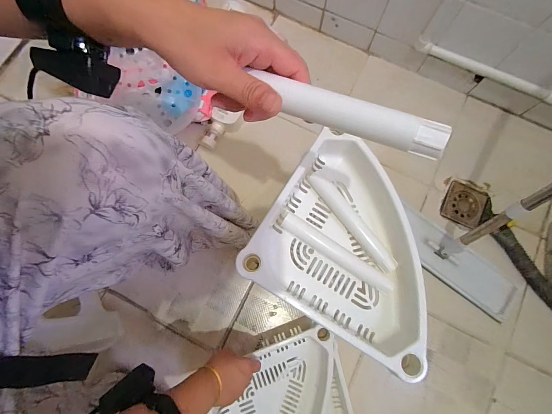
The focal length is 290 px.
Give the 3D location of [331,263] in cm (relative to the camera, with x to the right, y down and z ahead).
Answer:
(8.6, 8.8, 45.2)

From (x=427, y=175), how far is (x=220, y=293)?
620 mm

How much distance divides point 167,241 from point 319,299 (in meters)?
0.237

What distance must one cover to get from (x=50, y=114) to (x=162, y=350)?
610 millimetres

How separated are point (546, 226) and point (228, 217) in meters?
0.870

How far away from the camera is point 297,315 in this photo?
690 mm

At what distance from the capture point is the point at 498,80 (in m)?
0.758

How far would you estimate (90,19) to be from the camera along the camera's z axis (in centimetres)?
21.6

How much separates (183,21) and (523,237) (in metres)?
0.944

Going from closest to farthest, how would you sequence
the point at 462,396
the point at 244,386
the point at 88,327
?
the point at 244,386, the point at 88,327, the point at 462,396

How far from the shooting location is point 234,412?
1.976 feet

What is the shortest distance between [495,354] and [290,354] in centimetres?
49.1

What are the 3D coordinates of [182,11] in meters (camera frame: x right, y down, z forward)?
(-0.067, -0.139, 0.208)

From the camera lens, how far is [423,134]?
19.4 centimetres

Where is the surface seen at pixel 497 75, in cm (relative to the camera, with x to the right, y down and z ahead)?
(56.6, -33.5, 74.3)

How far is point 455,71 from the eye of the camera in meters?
0.790

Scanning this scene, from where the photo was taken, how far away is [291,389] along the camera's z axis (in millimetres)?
612

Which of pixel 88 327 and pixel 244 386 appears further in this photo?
pixel 88 327

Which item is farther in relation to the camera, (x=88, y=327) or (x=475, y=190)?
(x=475, y=190)

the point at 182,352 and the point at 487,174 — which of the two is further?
the point at 487,174

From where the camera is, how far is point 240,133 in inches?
31.75

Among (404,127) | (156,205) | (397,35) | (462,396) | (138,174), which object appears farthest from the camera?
(397,35)

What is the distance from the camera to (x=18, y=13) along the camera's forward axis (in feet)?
0.748
